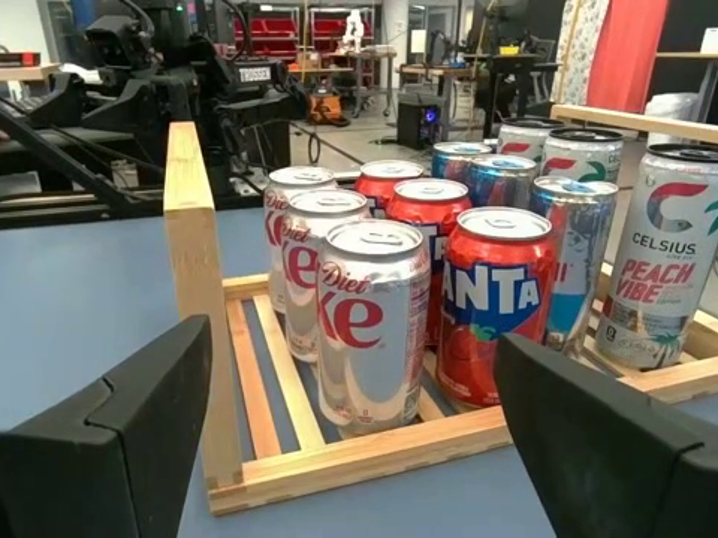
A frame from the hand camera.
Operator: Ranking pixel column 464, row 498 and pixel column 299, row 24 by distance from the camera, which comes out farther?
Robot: That would be pixel column 299, row 24.
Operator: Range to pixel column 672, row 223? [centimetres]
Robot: Estimated at 34 cm.
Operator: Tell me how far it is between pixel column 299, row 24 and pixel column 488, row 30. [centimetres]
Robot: Straight line: 186 cm.
